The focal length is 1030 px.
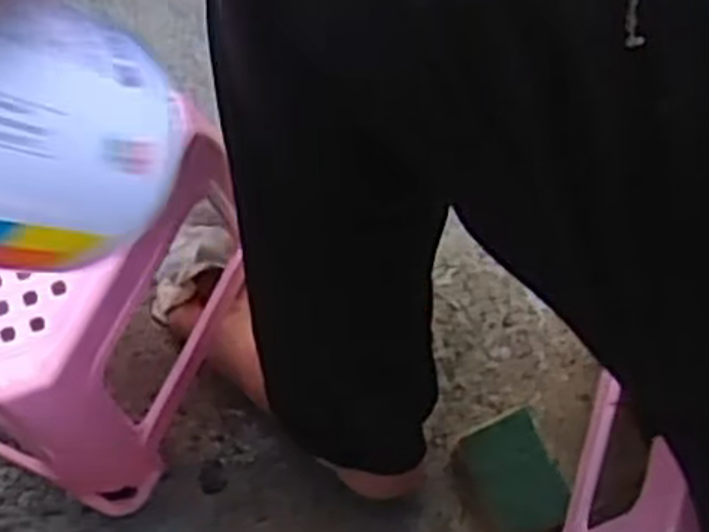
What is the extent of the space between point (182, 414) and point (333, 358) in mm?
148

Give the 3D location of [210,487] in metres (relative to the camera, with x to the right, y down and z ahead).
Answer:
(-0.120, 0.186, 0.877)

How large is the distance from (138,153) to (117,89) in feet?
0.050

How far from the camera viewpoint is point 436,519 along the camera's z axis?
875 millimetres

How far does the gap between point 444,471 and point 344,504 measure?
90 mm

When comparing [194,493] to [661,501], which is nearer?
[661,501]

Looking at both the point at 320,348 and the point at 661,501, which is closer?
the point at 661,501

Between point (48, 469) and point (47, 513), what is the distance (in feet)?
0.226

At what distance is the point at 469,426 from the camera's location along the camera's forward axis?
0.893 metres

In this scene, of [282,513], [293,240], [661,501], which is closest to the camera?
[661,501]

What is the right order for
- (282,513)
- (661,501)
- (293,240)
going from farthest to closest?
(282,513) > (293,240) > (661,501)

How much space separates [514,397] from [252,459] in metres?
0.233

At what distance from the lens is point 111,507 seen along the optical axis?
855 millimetres

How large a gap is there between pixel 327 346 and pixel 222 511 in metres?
0.171

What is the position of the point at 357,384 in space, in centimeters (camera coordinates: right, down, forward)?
(0.3, 9.6, 83.8)

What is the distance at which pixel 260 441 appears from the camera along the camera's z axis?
2.909ft

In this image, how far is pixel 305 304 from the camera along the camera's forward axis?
81.9 cm

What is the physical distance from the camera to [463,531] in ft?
2.859

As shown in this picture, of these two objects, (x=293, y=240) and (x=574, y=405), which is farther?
(x=574, y=405)

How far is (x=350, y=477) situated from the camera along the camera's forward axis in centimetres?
84.4

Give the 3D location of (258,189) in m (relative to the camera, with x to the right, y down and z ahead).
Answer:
(-0.072, -0.057, 0.773)

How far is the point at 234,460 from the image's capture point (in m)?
0.883

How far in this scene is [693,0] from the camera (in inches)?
18.86
